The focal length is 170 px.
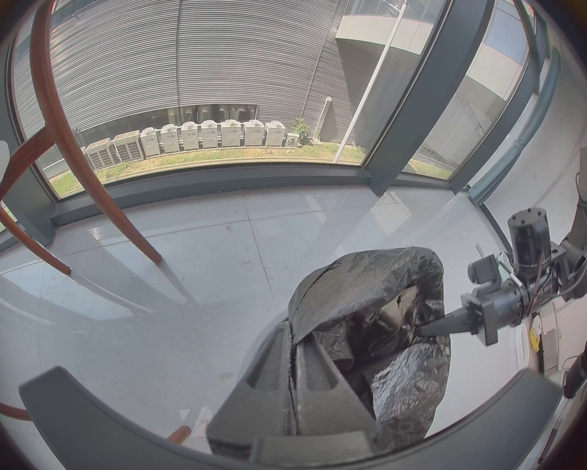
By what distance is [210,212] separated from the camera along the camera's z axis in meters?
0.507

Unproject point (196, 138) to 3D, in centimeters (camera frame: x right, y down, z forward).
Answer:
(-30.9, -31.2, 45.5)

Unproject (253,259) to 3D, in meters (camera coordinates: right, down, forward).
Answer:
(-0.109, 0.068, 0.458)

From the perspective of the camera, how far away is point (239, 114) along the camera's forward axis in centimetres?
44.9

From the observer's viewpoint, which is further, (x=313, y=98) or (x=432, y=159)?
(x=432, y=159)

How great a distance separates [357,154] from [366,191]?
0.189 meters

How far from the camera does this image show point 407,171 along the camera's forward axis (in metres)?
1.030

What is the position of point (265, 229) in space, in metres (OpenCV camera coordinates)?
(-0.088, -0.016, 0.524)

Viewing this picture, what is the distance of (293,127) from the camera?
555 mm

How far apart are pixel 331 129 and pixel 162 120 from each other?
0.596 meters

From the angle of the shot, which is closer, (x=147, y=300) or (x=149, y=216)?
(x=147, y=300)

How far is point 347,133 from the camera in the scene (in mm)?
650

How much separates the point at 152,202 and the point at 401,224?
1.051 metres

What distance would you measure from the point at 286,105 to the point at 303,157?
0.770ft

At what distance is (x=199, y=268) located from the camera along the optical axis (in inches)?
15.79

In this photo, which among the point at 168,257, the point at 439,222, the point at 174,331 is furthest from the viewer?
the point at 439,222

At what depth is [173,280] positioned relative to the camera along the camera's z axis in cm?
36.2

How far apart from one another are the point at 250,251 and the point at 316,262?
0.197 m

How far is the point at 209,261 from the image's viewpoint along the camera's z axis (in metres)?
0.419

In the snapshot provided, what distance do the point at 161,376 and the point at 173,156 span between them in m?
0.624

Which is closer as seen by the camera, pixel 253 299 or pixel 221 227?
pixel 253 299

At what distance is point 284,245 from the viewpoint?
20.09 inches

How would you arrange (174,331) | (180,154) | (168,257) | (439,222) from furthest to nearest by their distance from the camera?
(439,222)
(180,154)
(168,257)
(174,331)
